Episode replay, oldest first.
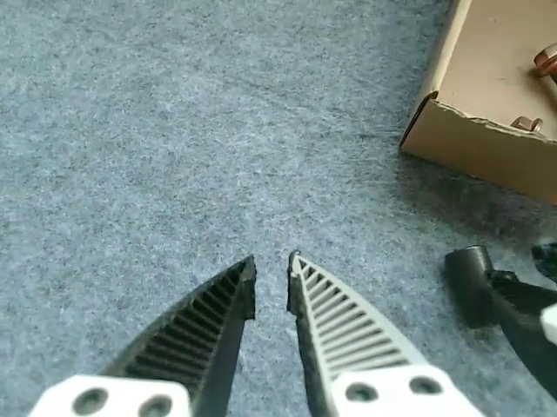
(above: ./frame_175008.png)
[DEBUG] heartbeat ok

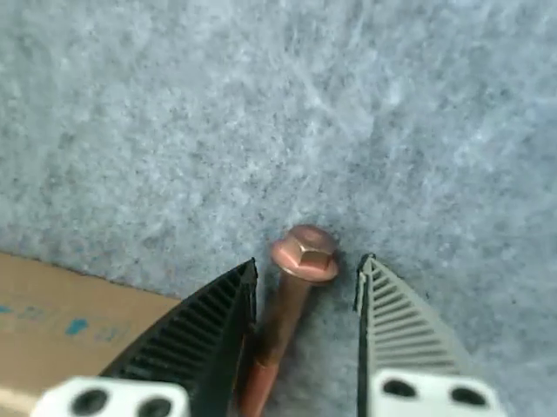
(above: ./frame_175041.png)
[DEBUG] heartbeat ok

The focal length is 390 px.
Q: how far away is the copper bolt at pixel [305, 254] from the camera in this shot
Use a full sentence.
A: The depth of the copper bolt at pixel [305, 254] is 10.4 cm.
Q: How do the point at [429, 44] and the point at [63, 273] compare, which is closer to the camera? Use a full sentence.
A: Between the point at [63, 273] and the point at [429, 44], the nearer to the camera turns out to be the point at [429, 44].
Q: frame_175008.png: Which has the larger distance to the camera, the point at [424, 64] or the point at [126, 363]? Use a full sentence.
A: Between the point at [126, 363] and the point at [424, 64], the one that lies farther from the camera is the point at [424, 64].
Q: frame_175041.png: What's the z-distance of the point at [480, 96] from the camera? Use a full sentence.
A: The depth of the point at [480, 96] is 10.2 cm.
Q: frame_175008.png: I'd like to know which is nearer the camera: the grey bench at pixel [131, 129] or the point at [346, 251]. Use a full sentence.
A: Of the grey bench at pixel [131, 129] and the point at [346, 251], the camera is closer to the point at [346, 251].
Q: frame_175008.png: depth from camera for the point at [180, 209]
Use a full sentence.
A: The estimated depth of the point at [180, 209] from the camera is 20.6 cm.
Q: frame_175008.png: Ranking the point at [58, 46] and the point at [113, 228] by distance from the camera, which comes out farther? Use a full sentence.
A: Of the point at [58, 46] and the point at [113, 228], the more remote from the camera is the point at [58, 46].
